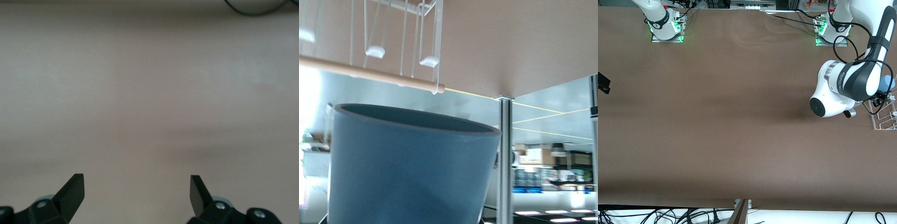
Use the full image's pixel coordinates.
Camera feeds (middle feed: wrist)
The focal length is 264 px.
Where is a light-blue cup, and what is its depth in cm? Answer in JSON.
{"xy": [408, 193], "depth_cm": 9.4}
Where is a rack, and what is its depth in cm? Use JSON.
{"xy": [372, 23], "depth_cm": 53.4}
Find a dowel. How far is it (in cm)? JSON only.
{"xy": [344, 67], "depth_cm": 33.4}
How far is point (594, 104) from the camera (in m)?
1.312
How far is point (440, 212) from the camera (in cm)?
9.8
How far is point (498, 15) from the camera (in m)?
0.493
